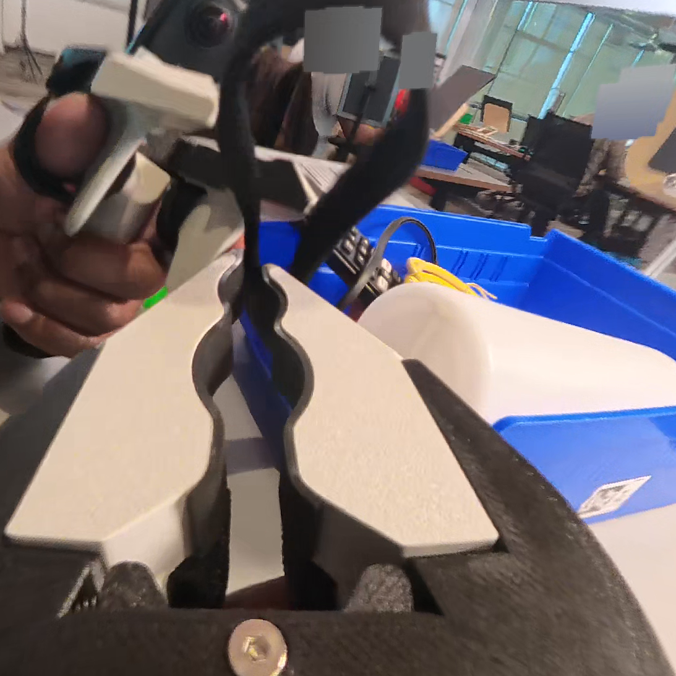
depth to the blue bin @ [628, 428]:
214 millimetres
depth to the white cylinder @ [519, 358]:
190 millimetres
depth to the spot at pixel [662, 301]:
399 millimetres
